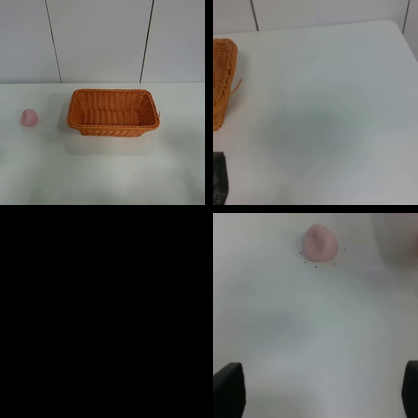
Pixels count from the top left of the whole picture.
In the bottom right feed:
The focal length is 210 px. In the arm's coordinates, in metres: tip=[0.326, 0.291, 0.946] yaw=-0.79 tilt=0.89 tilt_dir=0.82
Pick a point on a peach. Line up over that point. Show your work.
Peach: at (319, 242)
Spot straight below the gripper: (320, 409)
Error right in the image ~ 0.000 m
Error up in the image ~ 0.325 m
Image right, in the arm's axes = (cos(yaw), sin(yaw)) = (cos(-0.79), sin(-0.79)) = (0.704, -0.710)
Image up, in the arm's axes = (-sin(yaw), cos(yaw)) = (0.710, 0.704)
Move = error right * image right + error up * image up = 0.000 * (0.704, -0.710) + 0.325 * (0.710, 0.704) = (0.231, 0.229) m
Goal = tip + move = (0.326, 0.291) + (0.231, 0.229) = (0.557, 0.520) m
Length of the move = sqrt(0.231**2 + 0.229**2) = 0.325 m
Lined up already (within 0.02 m)? 0.325 >= 0.02, so no
